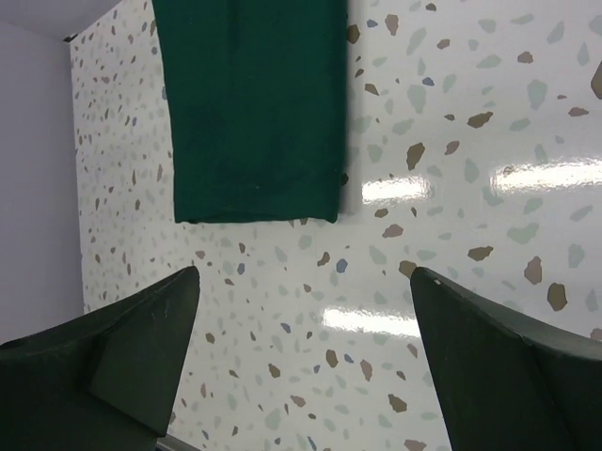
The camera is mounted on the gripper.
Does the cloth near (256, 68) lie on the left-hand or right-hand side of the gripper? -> My answer: left.
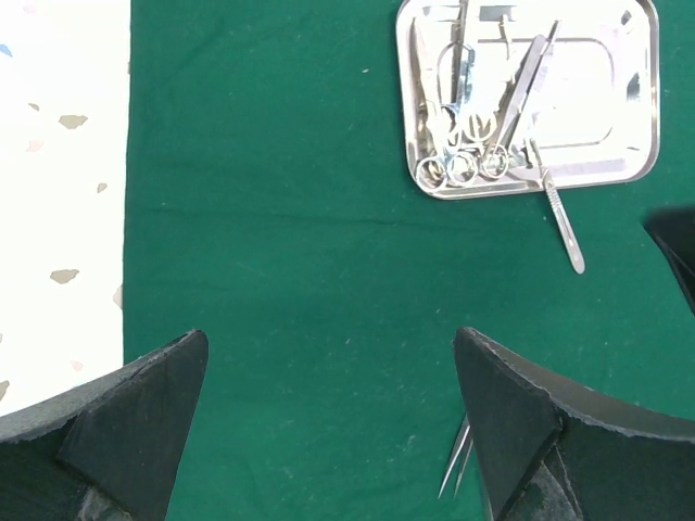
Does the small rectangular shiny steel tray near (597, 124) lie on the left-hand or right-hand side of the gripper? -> My answer: right.
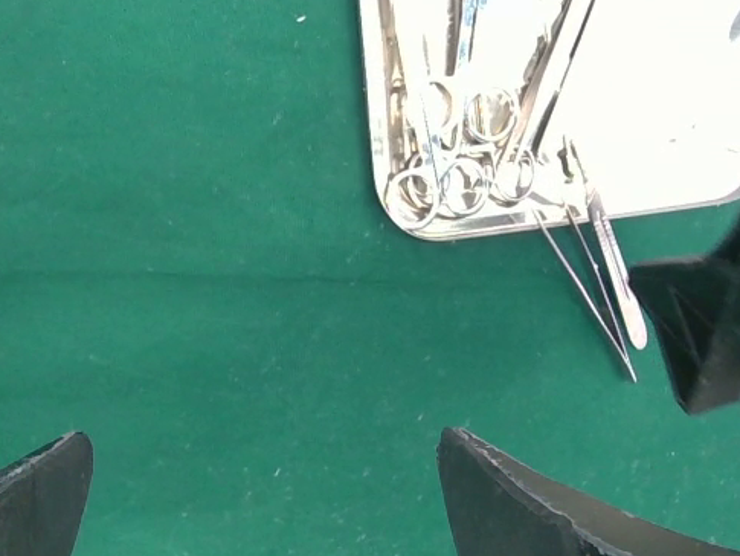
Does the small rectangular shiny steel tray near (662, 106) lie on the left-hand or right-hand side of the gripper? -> My answer: right.
